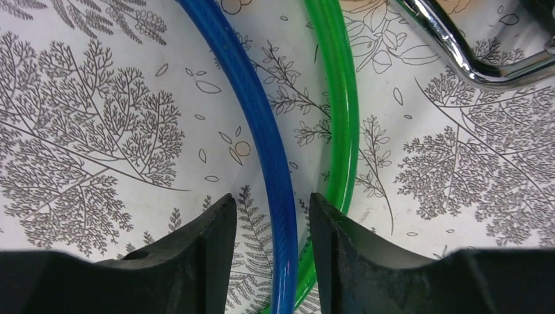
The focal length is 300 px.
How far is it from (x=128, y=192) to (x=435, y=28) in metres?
0.16

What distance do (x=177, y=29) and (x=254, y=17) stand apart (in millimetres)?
33

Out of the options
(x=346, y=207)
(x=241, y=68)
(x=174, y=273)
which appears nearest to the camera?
(x=174, y=273)

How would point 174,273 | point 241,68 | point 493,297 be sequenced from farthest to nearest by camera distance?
1. point 241,68
2. point 174,273
3. point 493,297

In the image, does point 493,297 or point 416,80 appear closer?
point 493,297

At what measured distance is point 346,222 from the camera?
0.10 metres

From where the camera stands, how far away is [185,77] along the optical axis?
133mm

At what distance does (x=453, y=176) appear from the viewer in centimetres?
15.4

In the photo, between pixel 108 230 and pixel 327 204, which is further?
pixel 108 230

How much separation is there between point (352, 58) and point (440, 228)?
10.4cm

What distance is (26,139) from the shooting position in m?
0.14

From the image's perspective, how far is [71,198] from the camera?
0.14 meters

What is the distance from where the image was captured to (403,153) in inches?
5.87

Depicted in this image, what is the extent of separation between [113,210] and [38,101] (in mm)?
59

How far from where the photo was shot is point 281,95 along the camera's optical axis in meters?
0.14

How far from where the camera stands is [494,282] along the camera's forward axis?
1.26 inches

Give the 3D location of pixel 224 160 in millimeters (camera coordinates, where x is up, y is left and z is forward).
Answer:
(-2, 26, 145)

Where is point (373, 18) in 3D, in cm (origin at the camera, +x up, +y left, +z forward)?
(6.0, -4.2, 13.1)

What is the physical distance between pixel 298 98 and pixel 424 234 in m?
0.10

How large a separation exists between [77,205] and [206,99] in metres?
0.09

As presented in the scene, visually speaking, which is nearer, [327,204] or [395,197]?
[327,204]

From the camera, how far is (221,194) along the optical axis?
5.89 inches

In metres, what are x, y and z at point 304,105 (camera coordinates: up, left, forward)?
(0.023, -0.012, 0.139)
